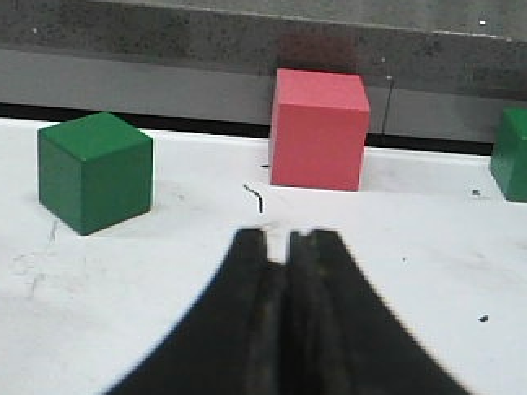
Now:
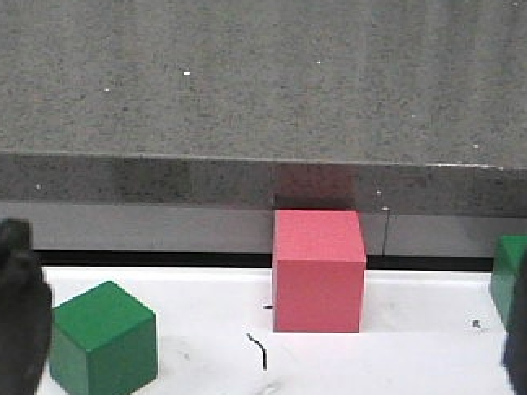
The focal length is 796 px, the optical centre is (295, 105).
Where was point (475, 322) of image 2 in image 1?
[475, 191]
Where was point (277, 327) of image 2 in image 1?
[274, 181]
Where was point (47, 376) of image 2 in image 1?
[37, 202]
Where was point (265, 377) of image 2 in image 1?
[262, 218]
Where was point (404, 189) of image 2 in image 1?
[409, 57]
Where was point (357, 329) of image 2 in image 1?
[355, 187]
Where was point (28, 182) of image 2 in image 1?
[24, 25]
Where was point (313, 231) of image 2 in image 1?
[315, 86]
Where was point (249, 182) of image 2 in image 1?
[252, 40]
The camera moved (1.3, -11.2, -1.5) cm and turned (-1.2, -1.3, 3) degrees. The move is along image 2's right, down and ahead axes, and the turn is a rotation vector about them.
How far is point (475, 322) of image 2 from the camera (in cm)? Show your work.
Match in image 1: (475, 191)
Lens distortion: small
Without the rotation = (475, 191) rotated by (1.2, 1.3, -3) degrees = (498, 165)
Shift in y = 165 - 322 = -157 px
Pixels from centre = 165 - 105 = 60 px
Depth = (focal length × move down - pixels from centre × move ahead) / shift = (796 × (-11.2) - 60 × (-1.5)) / (-157) = (-8915.2 - (-90)) / (-157) = -8825.2 / (-157) = 56.2 cm
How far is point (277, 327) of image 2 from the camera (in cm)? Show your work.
Match in image 1: (274, 181)
Lens distortion: small
Without the rotation = (274, 181) rotated by (1.2, 1.3, -3) degrees = (296, 165)
Shift in y = 165 - 327 = -162 px
Pixels from centre = 165 - 105 = 60 px
Depth = (focal length × move down - pixels from centre × move ahead) / shift = (796 × (-11.2) - 60 × (-1.5)) / (-162) = (-8915.2 - (-90)) / (-162) = -8825.2 / (-162) = 54.5 cm
